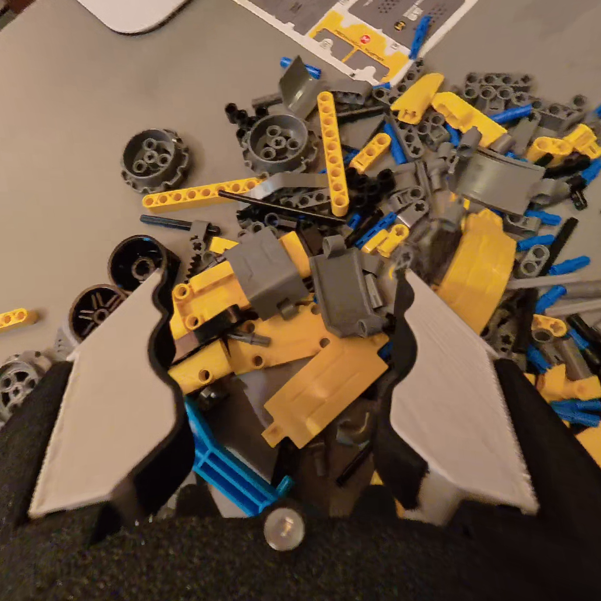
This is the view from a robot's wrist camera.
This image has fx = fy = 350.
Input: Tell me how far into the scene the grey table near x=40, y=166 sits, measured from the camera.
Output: It's about 211 mm away.
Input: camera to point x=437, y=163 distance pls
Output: It's about 171 mm away.
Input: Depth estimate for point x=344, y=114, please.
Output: Close to 183 mm.
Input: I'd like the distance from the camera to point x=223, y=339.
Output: 164 mm.
